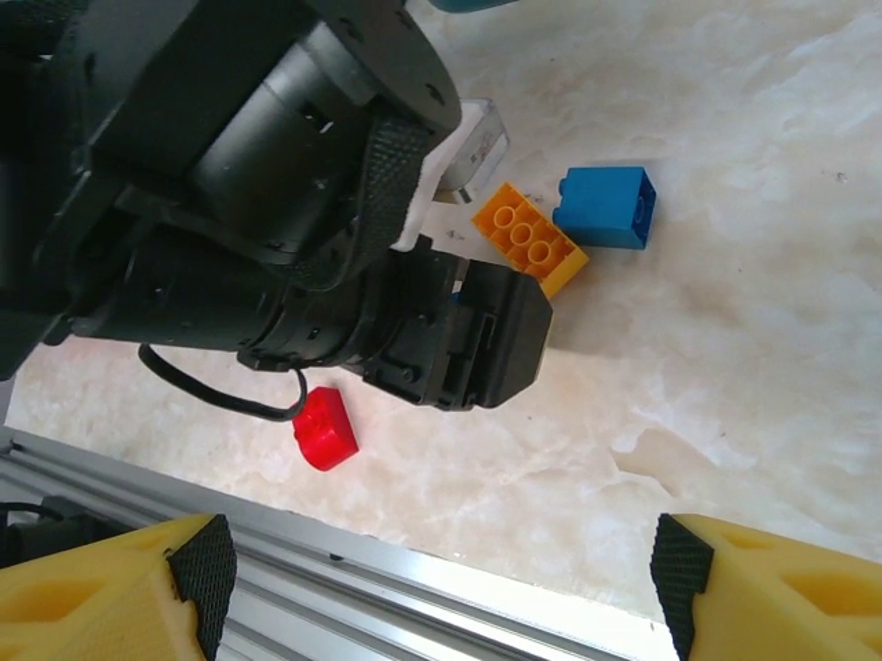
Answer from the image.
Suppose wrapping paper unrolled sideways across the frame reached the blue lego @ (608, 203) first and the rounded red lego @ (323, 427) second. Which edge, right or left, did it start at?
Right
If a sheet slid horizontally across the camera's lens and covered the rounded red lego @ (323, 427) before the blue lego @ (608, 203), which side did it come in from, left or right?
Left
